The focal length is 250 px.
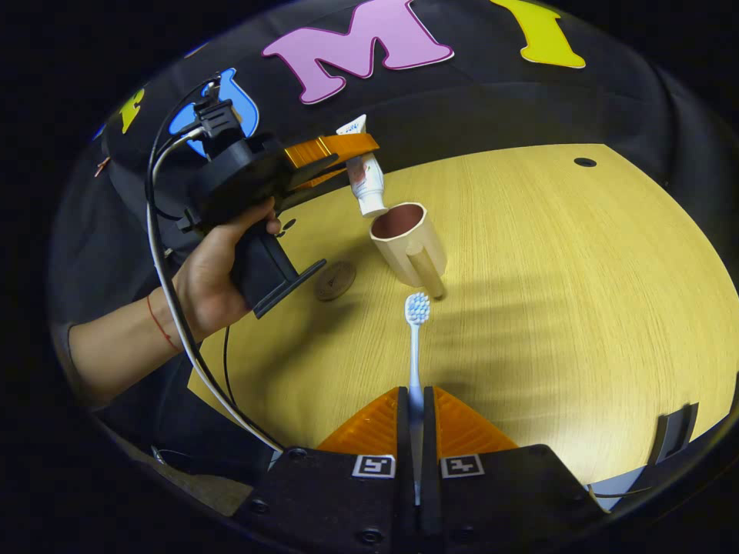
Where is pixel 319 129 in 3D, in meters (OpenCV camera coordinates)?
(-0.145, -0.417, 0.514)

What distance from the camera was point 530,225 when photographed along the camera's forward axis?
0.954 ft

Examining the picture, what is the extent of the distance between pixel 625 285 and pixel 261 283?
36.6 cm

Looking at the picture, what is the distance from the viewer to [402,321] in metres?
0.304

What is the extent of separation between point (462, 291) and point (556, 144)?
52.8cm

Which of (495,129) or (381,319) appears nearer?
(381,319)

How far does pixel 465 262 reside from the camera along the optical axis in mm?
311

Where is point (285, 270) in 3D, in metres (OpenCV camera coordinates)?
(-0.067, -0.006, 0.189)

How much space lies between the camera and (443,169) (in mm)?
523

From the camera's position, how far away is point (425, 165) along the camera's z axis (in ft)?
1.910

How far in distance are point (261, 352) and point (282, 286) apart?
306 millimetres

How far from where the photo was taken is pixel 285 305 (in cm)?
46.8

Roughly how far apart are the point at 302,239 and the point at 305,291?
0.221m

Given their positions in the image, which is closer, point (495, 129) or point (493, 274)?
point (493, 274)

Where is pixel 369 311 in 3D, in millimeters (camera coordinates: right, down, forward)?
(0, 55, 346)

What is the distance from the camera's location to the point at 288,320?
1.421ft

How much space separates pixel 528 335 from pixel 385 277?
0.227 m

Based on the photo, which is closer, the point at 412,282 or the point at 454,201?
the point at 412,282

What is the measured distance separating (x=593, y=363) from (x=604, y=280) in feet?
0.370

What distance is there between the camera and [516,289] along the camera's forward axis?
0.800 ft

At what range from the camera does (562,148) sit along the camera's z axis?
37.2 centimetres

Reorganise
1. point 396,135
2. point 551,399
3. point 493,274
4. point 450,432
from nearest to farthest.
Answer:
point 450,432 < point 551,399 < point 493,274 < point 396,135

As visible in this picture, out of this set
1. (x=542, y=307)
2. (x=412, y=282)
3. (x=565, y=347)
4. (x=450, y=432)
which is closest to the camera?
(x=450, y=432)
